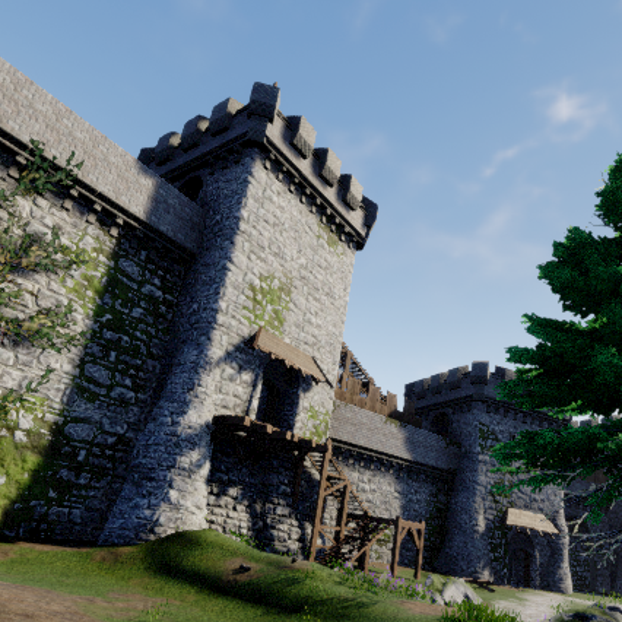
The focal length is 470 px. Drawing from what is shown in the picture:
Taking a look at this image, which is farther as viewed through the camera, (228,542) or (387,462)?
(387,462)

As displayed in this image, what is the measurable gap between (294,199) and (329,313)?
673 cm

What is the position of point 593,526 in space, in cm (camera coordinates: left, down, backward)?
(-2755, 2093, -4185)

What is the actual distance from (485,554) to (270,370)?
896 inches

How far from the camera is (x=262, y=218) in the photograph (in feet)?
81.7

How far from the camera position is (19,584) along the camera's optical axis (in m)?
11.4

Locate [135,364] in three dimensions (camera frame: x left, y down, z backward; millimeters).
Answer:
(7874, 2485, -21288)

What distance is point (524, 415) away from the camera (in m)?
38.3

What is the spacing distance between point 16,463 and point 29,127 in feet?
41.1

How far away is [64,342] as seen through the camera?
1893cm

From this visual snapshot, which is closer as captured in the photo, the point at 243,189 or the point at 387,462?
the point at 243,189

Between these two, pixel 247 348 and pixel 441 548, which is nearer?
pixel 247 348

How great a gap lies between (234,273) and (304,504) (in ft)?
40.7

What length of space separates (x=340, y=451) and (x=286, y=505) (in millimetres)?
7980

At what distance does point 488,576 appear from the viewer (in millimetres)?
31779

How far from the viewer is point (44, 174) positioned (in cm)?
1932

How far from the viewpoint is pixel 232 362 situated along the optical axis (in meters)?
21.8

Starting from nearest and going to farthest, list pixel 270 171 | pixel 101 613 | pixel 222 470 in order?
pixel 101 613 → pixel 222 470 → pixel 270 171

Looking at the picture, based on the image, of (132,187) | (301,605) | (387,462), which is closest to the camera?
(301,605)

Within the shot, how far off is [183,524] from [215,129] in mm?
20333

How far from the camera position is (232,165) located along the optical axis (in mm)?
25903

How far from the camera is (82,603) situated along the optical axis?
10.6 m

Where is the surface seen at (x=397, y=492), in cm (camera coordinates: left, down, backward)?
(-639, 1337, -3260)
